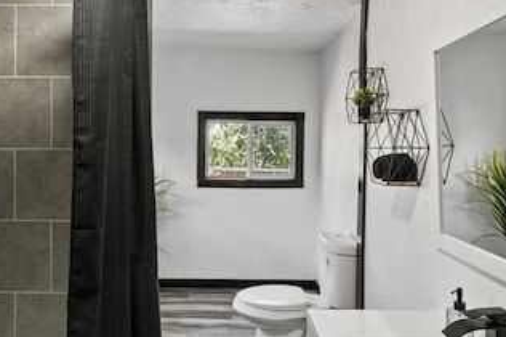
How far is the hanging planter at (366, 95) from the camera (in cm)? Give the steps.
Edges: (369, 66), (369, 122)
Actual size: about 29.1 cm
Size in the image = 122 - 66 = 56 px
Focal length: about 460 px
Distance from the camera = focal length * actual size / size in the image = 460 * 29.1 / 56 = 239.0 cm
